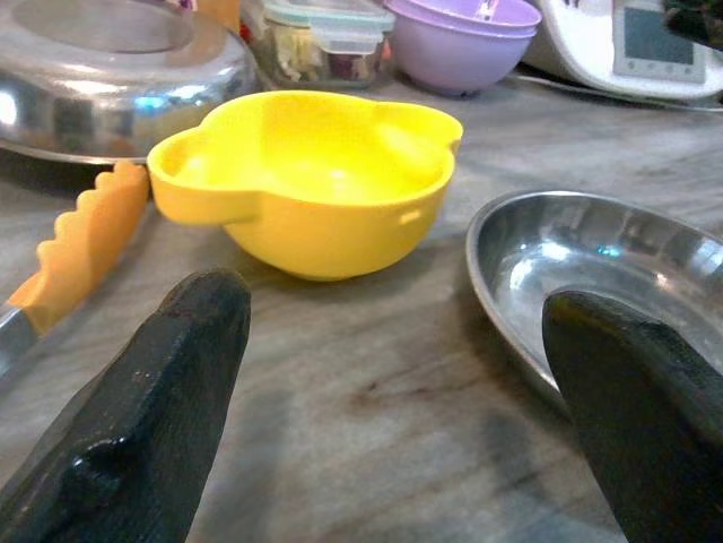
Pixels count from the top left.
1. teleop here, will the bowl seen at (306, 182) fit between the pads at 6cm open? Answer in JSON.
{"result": false}
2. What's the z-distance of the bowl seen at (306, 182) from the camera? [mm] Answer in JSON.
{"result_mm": 236}
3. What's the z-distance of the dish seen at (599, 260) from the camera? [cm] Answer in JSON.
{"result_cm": 22.2}
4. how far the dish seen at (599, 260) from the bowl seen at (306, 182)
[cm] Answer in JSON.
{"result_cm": 15.0}
